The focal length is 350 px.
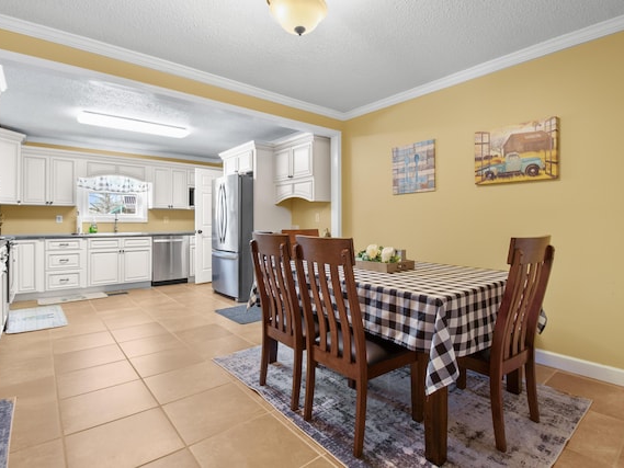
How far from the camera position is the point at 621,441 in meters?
1.70

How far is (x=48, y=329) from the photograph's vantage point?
3.52 metres

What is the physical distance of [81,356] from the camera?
2.81 m

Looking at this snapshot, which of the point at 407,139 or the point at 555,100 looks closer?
the point at 555,100

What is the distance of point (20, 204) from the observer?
5023 mm

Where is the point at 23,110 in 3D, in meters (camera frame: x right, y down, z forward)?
(-3.38, -1.46, 4.13)

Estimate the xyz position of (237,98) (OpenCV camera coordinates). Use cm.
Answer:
(-74, -135, 345)

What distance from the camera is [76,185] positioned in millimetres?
5564

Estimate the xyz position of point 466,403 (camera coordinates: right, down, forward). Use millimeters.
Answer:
(923, 1013, 2059)

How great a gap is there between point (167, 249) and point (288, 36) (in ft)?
14.4

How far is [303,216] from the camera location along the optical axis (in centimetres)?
512

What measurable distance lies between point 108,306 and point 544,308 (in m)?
4.80

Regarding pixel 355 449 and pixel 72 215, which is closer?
pixel 355 449

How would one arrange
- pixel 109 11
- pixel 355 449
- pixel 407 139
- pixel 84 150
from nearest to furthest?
pixel 355 449 → pixel 109 11 → pixel 407 139 → pixel 84 150

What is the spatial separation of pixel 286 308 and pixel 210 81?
2357 mm

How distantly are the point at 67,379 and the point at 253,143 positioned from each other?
11.4 ft

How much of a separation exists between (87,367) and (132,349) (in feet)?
1.30

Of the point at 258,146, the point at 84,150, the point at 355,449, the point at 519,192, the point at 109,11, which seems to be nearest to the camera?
the point at 355,449

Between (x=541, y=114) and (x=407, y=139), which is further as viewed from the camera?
(x=407, y=139)

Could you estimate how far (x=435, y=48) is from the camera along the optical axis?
273cm

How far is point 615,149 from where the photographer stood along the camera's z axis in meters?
2.33

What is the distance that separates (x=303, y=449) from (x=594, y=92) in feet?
9.73

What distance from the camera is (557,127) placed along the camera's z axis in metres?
2.56
